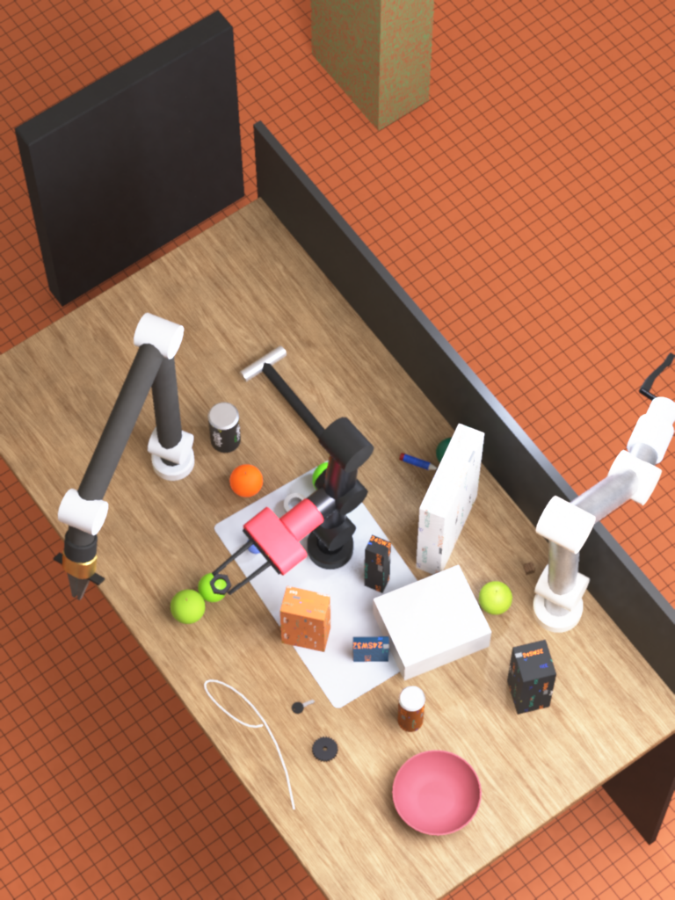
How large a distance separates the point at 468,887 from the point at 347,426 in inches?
58.16

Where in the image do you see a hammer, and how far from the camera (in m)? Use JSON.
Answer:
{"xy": [281, 386], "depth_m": 5.370}

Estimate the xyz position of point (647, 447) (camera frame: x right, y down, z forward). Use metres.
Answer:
(0.621, -0.004, 4.905)

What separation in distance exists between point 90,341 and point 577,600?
4.106 feet

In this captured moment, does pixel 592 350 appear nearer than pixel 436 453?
No

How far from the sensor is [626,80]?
679.9 centimetres

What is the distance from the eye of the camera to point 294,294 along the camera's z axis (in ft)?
18.05

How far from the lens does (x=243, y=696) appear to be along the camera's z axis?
16.645 feet

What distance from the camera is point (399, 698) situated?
194.25 inches

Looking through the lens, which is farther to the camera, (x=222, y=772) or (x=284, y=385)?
(x=222, y=772)

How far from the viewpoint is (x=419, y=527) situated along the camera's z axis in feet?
16.46

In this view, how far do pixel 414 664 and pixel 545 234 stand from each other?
189.9cm

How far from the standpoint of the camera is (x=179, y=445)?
5194 millimetres

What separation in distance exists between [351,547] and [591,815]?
111.1 cm

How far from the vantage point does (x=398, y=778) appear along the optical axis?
495.4 centimetres

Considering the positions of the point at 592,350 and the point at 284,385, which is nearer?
the point at 284,385

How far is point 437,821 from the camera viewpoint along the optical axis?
495.1 cm

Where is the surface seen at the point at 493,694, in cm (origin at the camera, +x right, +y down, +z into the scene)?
(32.3, 50.8, 507.6)
